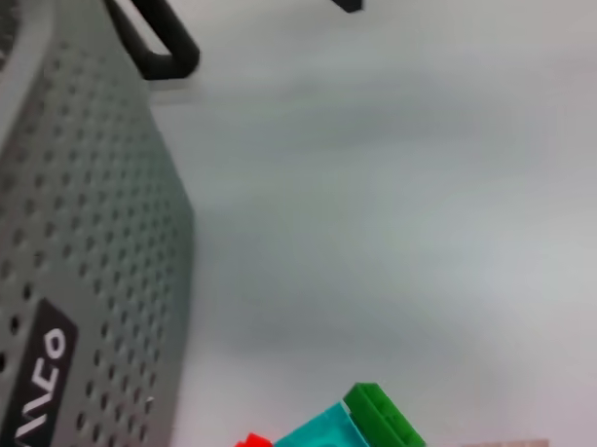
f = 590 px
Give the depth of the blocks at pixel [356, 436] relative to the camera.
The blocks at pixel [356, 436] sits about 22.6 centimetres away.
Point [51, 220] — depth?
I'd estimate 17.1 centimetres.
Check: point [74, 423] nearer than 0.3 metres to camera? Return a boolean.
True
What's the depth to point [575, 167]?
It's 29.7 centimetres away.
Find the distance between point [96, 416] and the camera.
I'd estimate 18.4 centimetres.
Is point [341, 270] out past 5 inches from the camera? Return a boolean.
True
